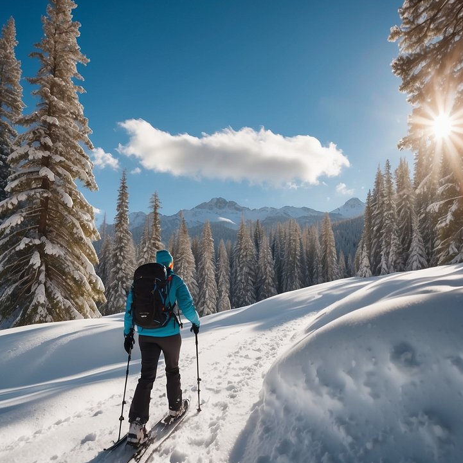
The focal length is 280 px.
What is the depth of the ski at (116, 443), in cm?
367.0
